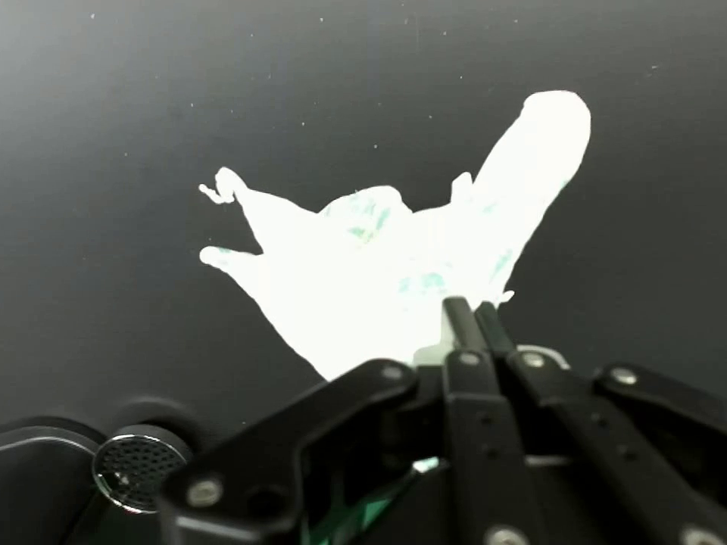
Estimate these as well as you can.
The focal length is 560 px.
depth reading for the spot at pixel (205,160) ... 427 mm
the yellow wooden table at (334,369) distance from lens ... Not in the image
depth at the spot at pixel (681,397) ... 112 mm
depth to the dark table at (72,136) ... 422 mm
